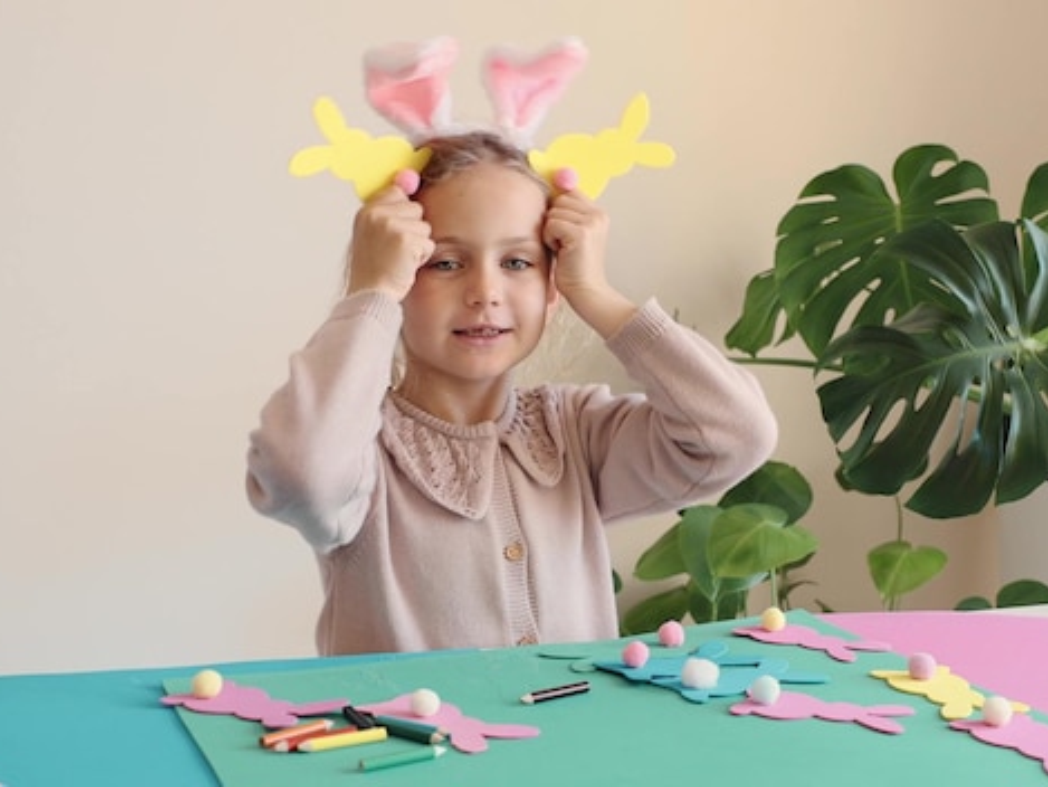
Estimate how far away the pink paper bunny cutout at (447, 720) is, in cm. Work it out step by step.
Edges: (360, 708), (540, 733)
True span ≈ 10.4 cm
Apparent span = sqrt((540 - 360)^2 + (733 - 708)^2) = 182 px
Focal length ≈ 1640 px
Distance = focal length * true span / apparent span = 1640 * 10.4 / 182 = 93.7 cm
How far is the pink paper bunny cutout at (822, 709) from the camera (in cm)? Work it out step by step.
Edges: (731, 704), (903, 725)
True span ≈ 10.5 cm
Apparent span = sqrt((903 - 731)^2 + (725 - 704)^2) = 173 px
Distance = focal length * true span / apparent span = 1640 * 10.5 / 173 = 99.5 cm
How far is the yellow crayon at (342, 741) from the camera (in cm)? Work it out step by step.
Edges: (297, 748), (387, 733)
True span ≈ 5.0 cm
Apparent span = sqrt((387 - 297)^2 + (748 - 733)^2) = 91 px
Distance = focal length * true span / apparent span = 1640 * 5.0 / 91 = 90.1 cm
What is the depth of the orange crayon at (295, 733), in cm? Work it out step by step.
Edges: (260, 744), (333, 723)
True span ≈ 4.2 cm
Apparent span = sqrt((333 - 260)^2 + (744 - 723)^2) = 76 px
Distance = focal length * true span / apparent span = 1640 * 4.2 / 76 = 90.6 cm
